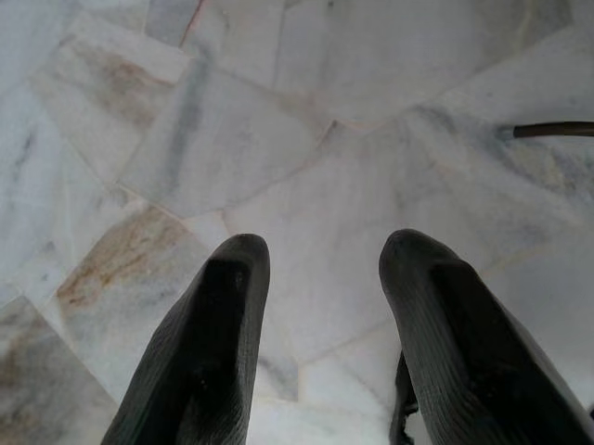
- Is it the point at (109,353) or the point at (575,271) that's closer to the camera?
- the point at (575,271)
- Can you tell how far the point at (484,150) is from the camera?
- 696 mm
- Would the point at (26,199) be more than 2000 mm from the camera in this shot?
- nope
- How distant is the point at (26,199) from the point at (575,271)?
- 1117 mm
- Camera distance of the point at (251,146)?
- 768 mm
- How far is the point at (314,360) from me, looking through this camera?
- 656 mm
